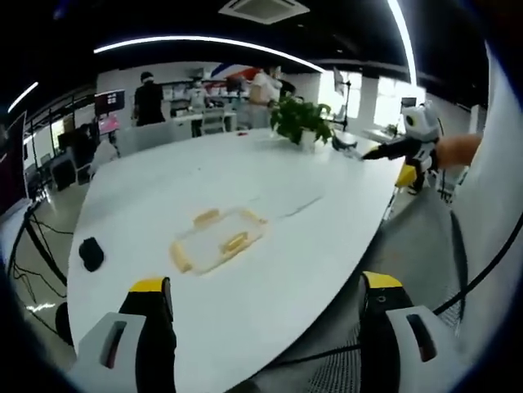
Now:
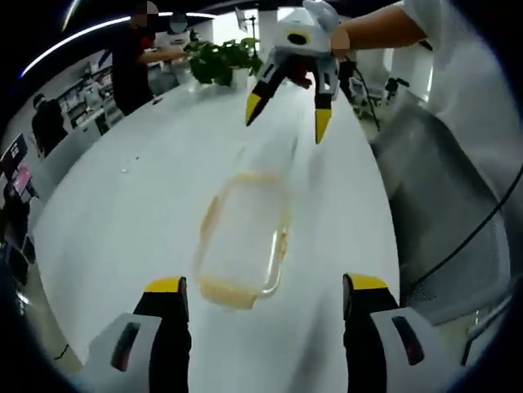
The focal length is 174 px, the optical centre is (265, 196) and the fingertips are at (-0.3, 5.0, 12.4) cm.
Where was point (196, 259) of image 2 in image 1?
[183, 234]
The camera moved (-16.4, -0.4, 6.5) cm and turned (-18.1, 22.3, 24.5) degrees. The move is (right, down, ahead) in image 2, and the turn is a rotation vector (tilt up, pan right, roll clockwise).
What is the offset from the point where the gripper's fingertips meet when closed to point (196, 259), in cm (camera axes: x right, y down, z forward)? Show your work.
Same point in image 1: (183, 234)
Lens distortion: small
Corrected for the turn = (183, 234) rotated by (18.1, -22.3, -24.5) degrees = (106, 236)
Parallax in x = 106 − 196 = -90 px
Pixels from centre = 106 − 265 = -159 px
Depth = (focal length × move right − pixels from centre × move ahead) / parallax = (174 × (-16.4) − (-159) × 6.5) / (-90) = (-2853.6 − (-1033.5)) / (-90) = -1820.1 / (-90) = 20.2 cm
Right of the camera ≈ -9.0 cm
Down from the camera ≈ 8.2 cm
From the fingertips = (right, down, depth) − fingertips = (-9.0, 8.2, 20.2) − (-0.3, 5.0, 12.4) = (-8.7, 3.2, 7.8) cm
Between the fingers? no
